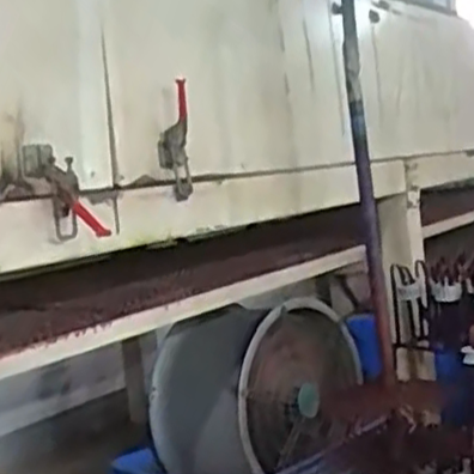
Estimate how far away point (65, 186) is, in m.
0.962
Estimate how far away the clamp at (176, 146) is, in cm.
118.9
